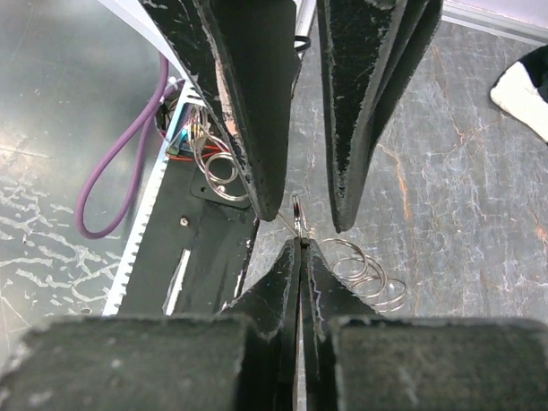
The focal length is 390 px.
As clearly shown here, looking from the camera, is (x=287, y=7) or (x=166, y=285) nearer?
(x=287, y=7)

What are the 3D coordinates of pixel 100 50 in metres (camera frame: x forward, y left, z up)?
(0.483, 0.208, 0.188)

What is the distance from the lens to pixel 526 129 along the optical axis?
1.553 ft

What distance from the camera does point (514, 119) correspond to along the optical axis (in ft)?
1.562

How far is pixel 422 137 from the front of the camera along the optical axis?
1.535 ft

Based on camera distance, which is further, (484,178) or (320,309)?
(484,178)

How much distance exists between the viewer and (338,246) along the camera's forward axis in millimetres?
434

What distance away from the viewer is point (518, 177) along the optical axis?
458mm

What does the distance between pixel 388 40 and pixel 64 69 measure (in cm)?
49.7

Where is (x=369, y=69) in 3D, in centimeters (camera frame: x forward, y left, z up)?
(8.6, -2.2, 3.1)

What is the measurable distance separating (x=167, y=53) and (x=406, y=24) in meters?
0.282

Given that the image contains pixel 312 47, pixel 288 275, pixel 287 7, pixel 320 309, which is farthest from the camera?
pixel 312 47

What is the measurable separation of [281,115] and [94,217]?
363 millimetres

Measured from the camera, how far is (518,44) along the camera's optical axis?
50.4 centimetres

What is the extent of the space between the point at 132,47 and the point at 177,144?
14.3 cm

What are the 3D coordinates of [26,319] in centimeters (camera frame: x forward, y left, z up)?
(40.8, 24.7, -11.4)

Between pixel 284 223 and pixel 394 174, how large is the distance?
0.146 meters

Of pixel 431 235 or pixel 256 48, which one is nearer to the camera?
pixel 256 48

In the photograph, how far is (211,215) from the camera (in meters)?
0.436

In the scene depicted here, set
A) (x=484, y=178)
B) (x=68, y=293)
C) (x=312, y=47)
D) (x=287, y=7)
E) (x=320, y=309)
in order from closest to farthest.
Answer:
(x=320, y=309) → (x=287, y=7) → (x=68, y=293) → (x=484, y=178) → (x=312, y=47)

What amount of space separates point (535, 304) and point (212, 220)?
1.253ft

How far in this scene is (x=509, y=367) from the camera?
2.9 centimetres

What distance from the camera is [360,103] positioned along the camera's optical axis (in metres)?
0.092
